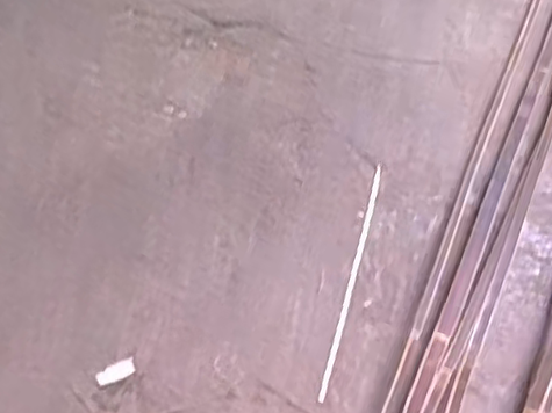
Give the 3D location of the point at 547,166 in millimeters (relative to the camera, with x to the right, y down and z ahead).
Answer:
(292, -43, 785)

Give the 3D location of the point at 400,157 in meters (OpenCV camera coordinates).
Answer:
(0.134, -0.053, 0.800)

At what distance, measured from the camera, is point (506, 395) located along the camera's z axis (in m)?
0.664

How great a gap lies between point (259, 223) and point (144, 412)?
22.0cm

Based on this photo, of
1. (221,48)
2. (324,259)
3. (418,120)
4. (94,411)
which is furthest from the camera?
(221,48)

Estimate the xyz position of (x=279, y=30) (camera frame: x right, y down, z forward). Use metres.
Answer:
(0.005, -0.213, 0.910)

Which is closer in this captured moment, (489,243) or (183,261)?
(489,243)

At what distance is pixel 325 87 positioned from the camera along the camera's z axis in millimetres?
860

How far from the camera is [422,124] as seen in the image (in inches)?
32.21

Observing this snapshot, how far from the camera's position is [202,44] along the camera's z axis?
906 millimetres

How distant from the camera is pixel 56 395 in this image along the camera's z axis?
0.685 metres

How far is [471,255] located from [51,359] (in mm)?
400

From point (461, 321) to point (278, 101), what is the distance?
0.348 metres

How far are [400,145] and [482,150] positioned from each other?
0.090 meters

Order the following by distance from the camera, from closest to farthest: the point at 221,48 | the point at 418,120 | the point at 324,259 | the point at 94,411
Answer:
1. the point at 94,411
2. the point at 324,259
3. the point at 418,120
4. the point at 221,48

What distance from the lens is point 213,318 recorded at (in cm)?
72.1

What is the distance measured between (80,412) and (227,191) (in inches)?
10.42

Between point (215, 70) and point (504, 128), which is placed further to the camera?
point (215, 70)

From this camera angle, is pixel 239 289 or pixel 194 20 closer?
pixel 239 289

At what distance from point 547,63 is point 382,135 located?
208 mm

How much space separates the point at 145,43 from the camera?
905 mm

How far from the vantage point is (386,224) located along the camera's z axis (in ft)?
2.496

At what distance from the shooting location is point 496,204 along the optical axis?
0.716 m
